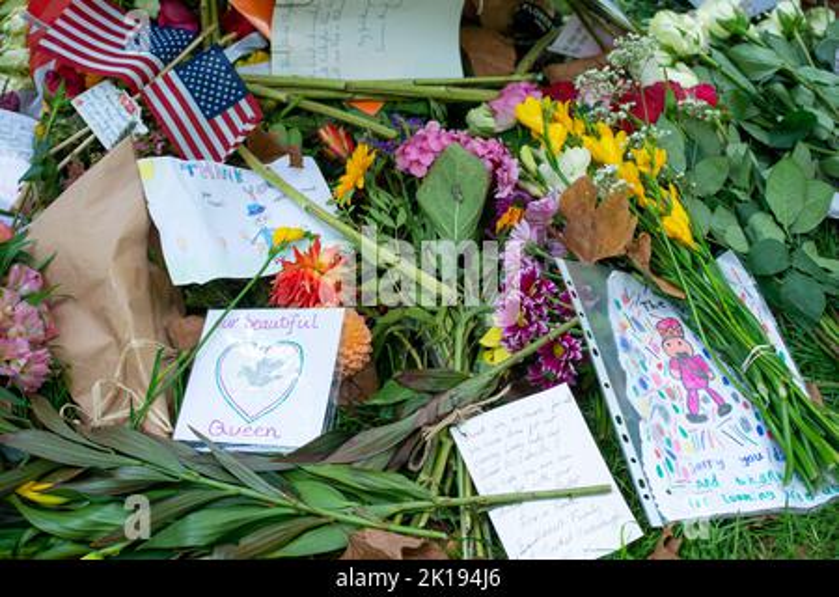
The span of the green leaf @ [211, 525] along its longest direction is 0.5 ft.
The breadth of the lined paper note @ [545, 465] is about 0.4 ft.
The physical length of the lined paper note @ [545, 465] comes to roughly 0.6 ft.
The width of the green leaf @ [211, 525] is 0.1 ft.
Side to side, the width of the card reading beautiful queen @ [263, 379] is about 0.6 ft.
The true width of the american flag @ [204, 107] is 0.4 ft.
